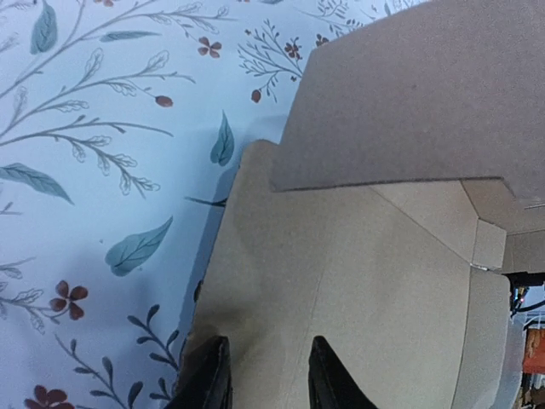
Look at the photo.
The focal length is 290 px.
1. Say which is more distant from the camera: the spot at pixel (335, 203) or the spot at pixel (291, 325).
the spot at pixel (335, 203)
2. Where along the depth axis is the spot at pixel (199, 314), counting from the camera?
roughly 10.9 cm
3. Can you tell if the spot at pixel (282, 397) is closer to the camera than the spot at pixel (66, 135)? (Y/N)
N
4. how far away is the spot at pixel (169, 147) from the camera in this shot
roughly 11.7 cm
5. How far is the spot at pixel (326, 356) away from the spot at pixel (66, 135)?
roughly 12.2 cm
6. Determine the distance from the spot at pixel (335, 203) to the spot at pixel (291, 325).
roughly 6.8 cm
